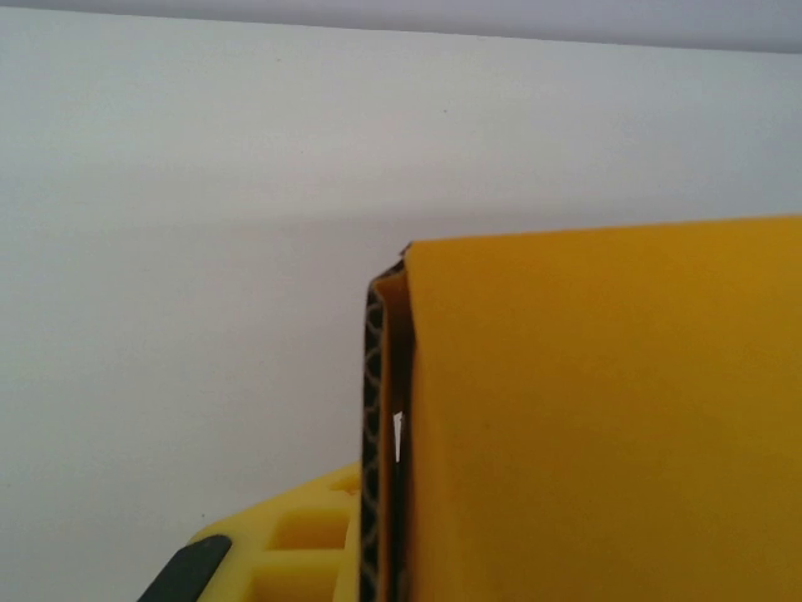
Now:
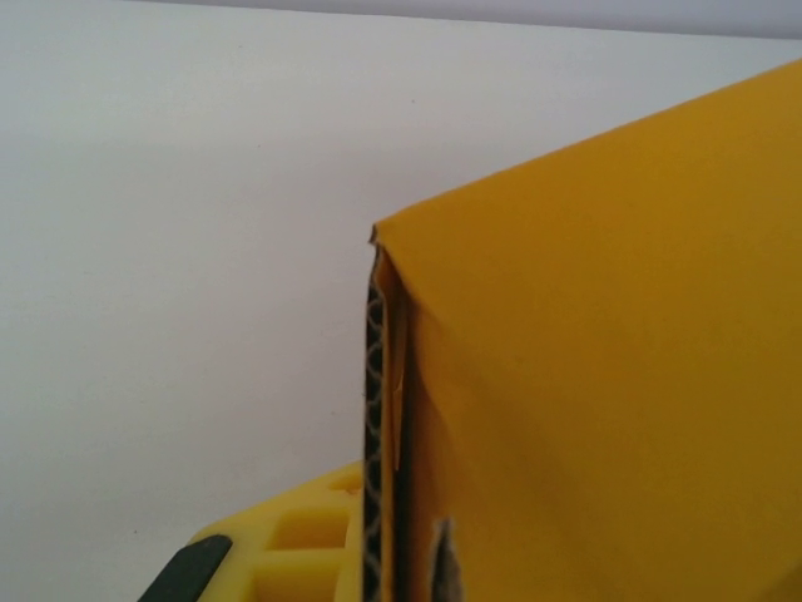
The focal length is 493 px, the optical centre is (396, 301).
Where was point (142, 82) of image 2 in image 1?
[178, 91]
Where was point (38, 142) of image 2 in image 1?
[82, 147]
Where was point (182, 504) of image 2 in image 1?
[237, 491]
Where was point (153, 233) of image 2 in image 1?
[196, 233]
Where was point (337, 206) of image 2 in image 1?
[371, 207]
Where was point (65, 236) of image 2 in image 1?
[112, 235]
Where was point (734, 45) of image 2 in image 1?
[739, 57]
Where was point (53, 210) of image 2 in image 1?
[99, 210]
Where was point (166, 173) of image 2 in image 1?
[205, 176]
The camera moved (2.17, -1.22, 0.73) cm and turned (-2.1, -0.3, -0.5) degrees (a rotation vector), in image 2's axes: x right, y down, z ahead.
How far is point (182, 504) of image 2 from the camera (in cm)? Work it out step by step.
Same point in image 1: (237, 491)
Lens distortion: small
Corrected for the turn = (237, 491) rotated by (2.1, 0.3, 0.5) degrees = (240, 469)
Parallax in x = 240 − 182 = 58 px
Pixels from centre = 240 − 396 = -156 px
Depth = (focal length × move right − pixels from centre × move ahead) ÷ parallax = (493 × 2.17 − (-156) × 0.73) ÷ 58 = (1069.81 − (-113.88)) ÷ 58 = 1183.69 ÷ 58 = 20.4 cm
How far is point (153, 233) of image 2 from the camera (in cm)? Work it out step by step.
Same point in image 1: (196, 233)
Lens distortion: small
Corrected for the turn = (196, 233) rotated by (2.1, 0.3, 0.5) degrees = (199, 213)
Parallax in x = 199 − 153 = 46 px
Pixels from centre = 199 − 396 = -197 px
Depth = (focal length × move right − pixels from centre × move ahead) ÷ parallax = (493 × 2.17 − (-197) × 0.73) ÷ 46 = (1069.81 − (-143.81)) ÷ 46 = 1213.62 ÷ 46 = 26.4 cm
